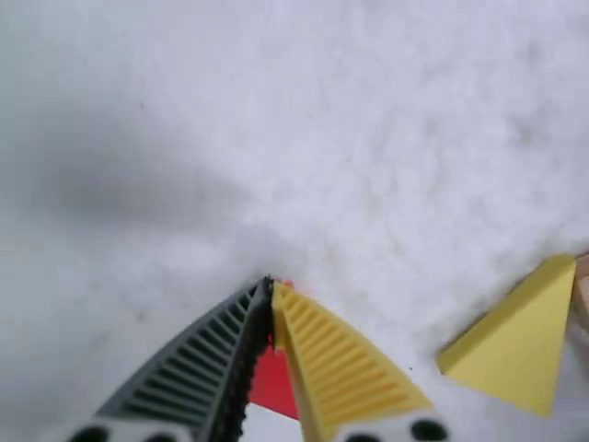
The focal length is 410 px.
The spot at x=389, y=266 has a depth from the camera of 15.2 cm.
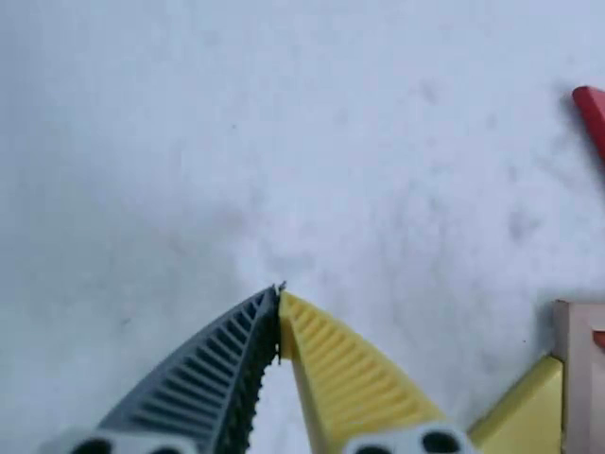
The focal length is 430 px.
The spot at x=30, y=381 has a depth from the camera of 16.0 cm.
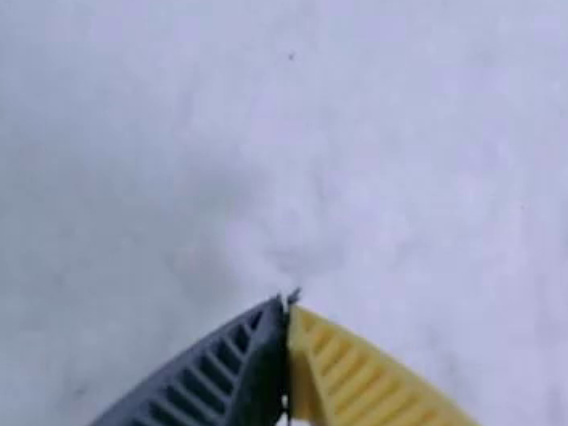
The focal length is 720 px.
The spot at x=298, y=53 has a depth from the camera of 15.3 cm.
